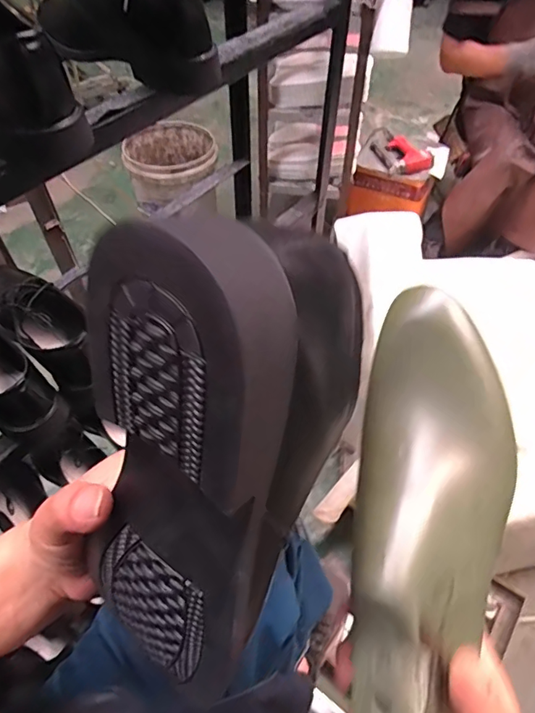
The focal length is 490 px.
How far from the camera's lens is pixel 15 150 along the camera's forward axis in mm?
395

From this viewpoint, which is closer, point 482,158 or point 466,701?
point 466,701

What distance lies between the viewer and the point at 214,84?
50.2 centimetres

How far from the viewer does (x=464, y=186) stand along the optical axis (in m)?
1.57

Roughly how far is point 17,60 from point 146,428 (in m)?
0.34

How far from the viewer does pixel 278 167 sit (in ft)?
4.81

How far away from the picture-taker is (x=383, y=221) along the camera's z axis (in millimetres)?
1363

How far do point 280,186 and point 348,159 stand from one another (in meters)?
0.24

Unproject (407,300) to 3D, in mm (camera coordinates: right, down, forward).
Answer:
(89, -36, 312)

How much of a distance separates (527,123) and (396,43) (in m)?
0.66

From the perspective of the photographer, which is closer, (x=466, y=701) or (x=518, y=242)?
(x=466, y=701)

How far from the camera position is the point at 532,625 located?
1.10 m

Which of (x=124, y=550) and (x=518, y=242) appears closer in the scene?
(x=124, y=550)

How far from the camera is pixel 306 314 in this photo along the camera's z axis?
181mm

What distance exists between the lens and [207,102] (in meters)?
2.36

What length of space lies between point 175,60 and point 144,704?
0.57 metres

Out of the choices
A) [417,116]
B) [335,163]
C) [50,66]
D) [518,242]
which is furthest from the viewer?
[417,116]

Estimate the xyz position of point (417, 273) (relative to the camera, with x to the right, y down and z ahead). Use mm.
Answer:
(419, -231, 1372)

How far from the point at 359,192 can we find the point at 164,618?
158.8 centimetres

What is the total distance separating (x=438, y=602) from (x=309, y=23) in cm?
65.0

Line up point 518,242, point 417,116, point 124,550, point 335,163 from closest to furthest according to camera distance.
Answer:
point 124,550
point 335,163
point 518,242
point 417,116

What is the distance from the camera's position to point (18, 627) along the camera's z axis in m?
0.29

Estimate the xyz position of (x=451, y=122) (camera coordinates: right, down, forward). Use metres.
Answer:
(0.657, -0.835, 1.748)
